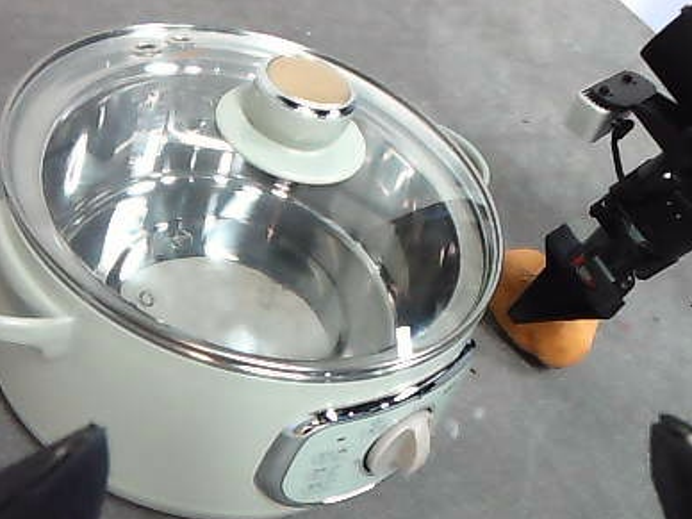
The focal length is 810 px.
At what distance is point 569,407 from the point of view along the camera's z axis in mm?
543

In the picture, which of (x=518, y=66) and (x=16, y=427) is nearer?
(x=16, y=427)

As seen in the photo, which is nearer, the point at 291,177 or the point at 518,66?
the point at 291,177

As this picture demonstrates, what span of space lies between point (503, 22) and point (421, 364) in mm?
712

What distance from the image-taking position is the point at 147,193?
457 mm

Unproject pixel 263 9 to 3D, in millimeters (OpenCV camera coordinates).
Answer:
(-80, -241, 796)

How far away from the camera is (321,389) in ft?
1.062

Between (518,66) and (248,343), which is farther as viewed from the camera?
(518,66)

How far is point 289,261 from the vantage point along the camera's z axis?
505 millimetres

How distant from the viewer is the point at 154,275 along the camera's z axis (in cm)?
48.3

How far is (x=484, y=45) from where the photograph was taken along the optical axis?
89.7 cm

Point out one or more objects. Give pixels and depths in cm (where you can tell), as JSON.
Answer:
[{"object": "pot", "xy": [154, 407], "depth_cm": 32.9}, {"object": "glass lid", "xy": [243, 204]}]

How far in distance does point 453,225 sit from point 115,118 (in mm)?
185

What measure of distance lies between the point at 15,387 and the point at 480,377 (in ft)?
0.953

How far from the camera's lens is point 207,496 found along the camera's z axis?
0.363 m

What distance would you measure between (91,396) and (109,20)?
0.451 metres

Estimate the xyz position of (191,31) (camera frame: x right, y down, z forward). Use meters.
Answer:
(-0.085, -0.126, 0.456)

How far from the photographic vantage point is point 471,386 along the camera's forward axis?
1.738 ft
